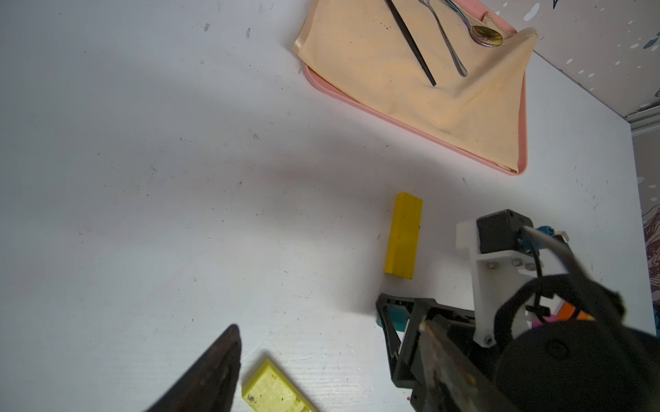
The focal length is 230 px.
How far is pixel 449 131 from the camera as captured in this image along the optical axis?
31.8cm

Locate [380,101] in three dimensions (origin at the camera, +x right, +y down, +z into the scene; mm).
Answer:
(64, -115, 285)

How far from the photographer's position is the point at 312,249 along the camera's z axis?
0.777 ft

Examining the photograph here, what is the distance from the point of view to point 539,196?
1.284 ft

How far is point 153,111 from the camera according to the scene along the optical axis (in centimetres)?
20.4

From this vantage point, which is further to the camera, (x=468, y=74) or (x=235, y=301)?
(x=468, y=74)

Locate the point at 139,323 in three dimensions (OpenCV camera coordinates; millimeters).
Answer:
(-146, 88, 179)

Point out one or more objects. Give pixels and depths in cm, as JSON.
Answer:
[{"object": "tray", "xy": [521, 157], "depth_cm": 36.9}]

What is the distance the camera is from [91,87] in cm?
19.1

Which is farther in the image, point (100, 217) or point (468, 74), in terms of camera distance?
point (468, 74)

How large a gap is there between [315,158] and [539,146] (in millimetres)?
432

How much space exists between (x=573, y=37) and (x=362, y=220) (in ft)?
2.001

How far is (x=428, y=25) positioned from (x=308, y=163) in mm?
286

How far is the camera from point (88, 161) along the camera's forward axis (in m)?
0.182

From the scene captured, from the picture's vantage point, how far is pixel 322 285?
23.5 centimetres

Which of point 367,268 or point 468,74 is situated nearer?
point 367,268

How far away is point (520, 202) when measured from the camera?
37.1 centimetres

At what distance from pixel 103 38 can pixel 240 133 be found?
130 mm
